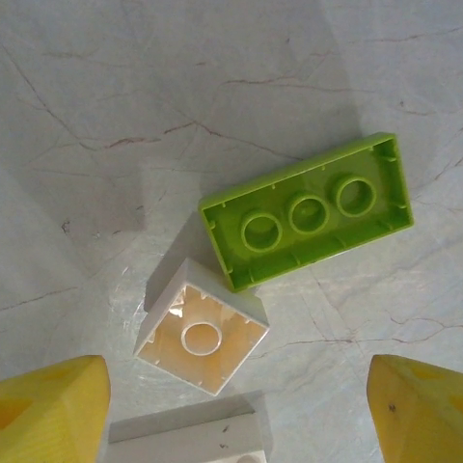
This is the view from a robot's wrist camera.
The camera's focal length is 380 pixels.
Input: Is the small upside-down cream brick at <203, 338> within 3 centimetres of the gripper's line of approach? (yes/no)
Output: yes
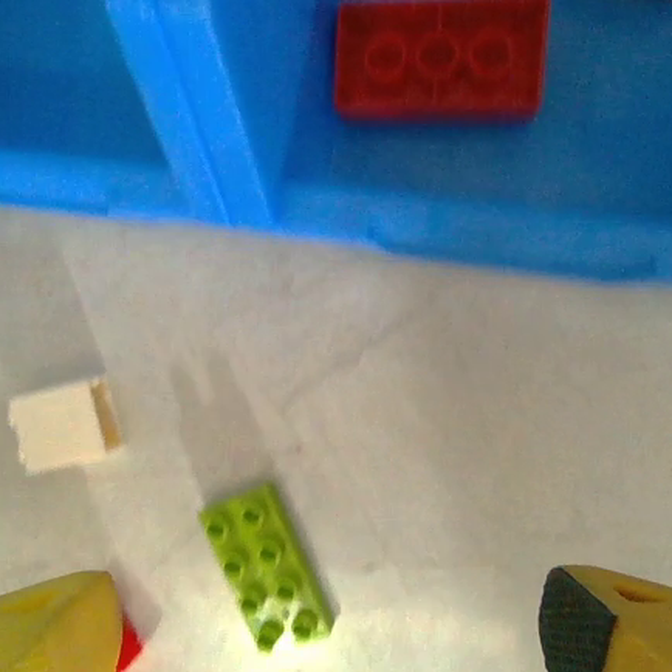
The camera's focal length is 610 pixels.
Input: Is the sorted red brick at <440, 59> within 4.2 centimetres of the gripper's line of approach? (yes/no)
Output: no
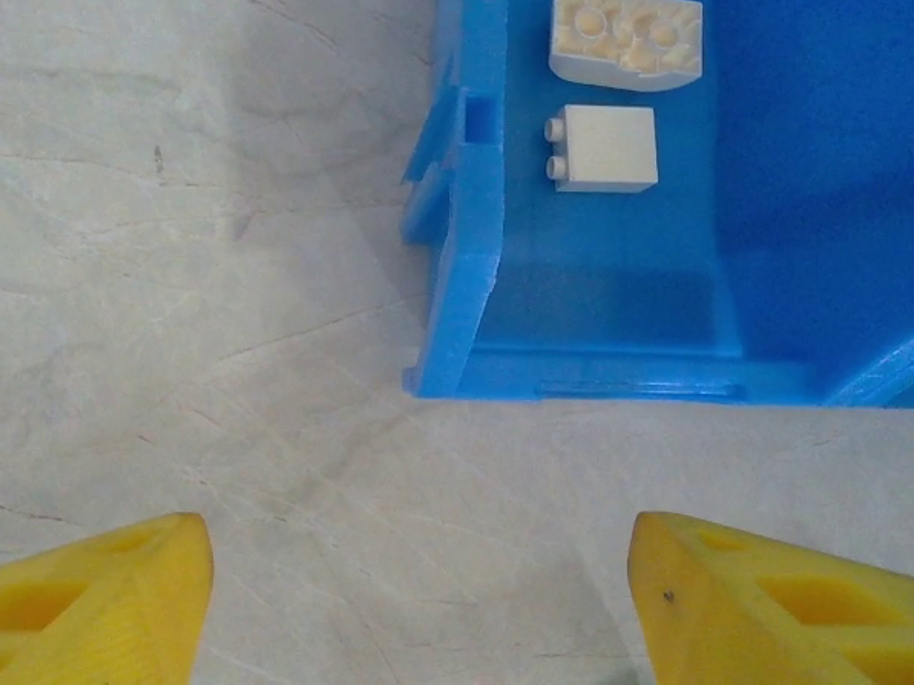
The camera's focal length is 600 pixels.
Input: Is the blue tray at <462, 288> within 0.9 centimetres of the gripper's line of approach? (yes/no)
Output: no
